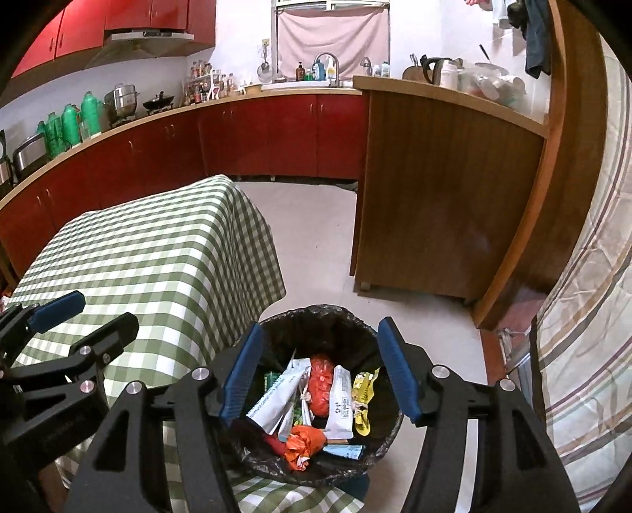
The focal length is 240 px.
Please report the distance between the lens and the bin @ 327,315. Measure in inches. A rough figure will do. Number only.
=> 12
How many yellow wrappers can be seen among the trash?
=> There is one yellow wrapper.
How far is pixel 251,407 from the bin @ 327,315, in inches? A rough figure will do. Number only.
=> 6
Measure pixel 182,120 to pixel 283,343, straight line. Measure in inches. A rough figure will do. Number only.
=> 78
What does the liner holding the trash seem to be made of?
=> Thin black plastic
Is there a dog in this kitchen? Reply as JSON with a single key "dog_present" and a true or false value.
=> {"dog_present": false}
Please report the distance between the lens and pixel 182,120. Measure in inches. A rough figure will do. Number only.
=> 57
